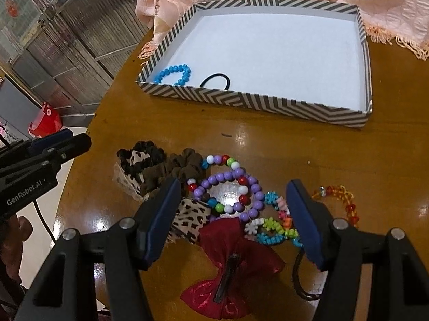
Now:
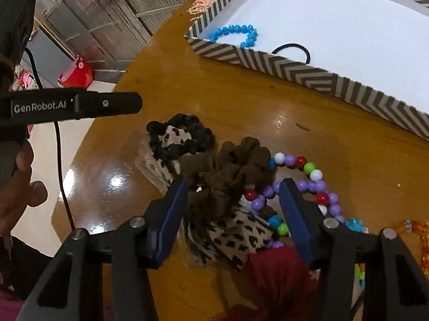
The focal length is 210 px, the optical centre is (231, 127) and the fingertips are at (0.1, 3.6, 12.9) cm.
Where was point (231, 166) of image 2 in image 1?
[175, 169]
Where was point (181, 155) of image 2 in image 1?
[143, 168]
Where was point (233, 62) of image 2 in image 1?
[173, 97]
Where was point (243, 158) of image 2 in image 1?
[183, 163]
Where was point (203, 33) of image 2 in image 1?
[150, 76]
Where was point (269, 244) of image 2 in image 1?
[211, 219]
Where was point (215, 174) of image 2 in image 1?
[166, 177]
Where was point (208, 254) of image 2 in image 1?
[171, 233]
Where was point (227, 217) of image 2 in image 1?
[180, 206]
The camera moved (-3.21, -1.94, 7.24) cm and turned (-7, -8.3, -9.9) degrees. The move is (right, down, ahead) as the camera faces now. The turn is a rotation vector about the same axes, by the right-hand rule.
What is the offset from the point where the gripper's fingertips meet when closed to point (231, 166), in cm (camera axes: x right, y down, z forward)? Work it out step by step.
Match in image 1: (175, 169)
Lens distortion: small
With the camera's turn undone = (175, 169) rotated by (7, 8.3, 9.9) degrees = (203, 135)
Parallax in y = 135 - 166 = -31 px
Pixels from centre = 135 - 127 = 8 px
Depth = (focal length * move down - pixels from centre * move ahead) / parallax = (210 * (-1.94) - 8 * 7.24) / (-31) = (-407.4 - 57.92) / (-31) = -465.32 / (-31) = 15.0 cm
Right of the camera = (x - centre x) * depth / focal length = (231 - 231) * 15.0 / 210 = 0.0 cm
Down from the camera = (y - centre y) * depth / focal length = (166 - 127) * 15.0 / 210 = 2.8 cm
Offset = (right, down, depth) - fingertips = (0.0, 2.8, 15.0) - (0.1, 3.6, 12.9) = (-0.1, -0.8, 2.1) cm
If I closed now, would that point be between the fingertips? no
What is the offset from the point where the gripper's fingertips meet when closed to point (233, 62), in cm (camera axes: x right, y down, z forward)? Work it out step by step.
Match in image 1: (173, 97)
Lens distortion: too large to triangulate
Depth ~ 23.1 cm
Right of the camera ~ 0.2 cm
Down from the camera ~ -7.4 cm
Offset = (right, down, depth) - fingertips = (0.2, -7.4, 23.1) - (0.1, 3.6, 12.9) = (0.1, -11.0, 10.2) cm
If I closed now, would that point be between the fingertips? no
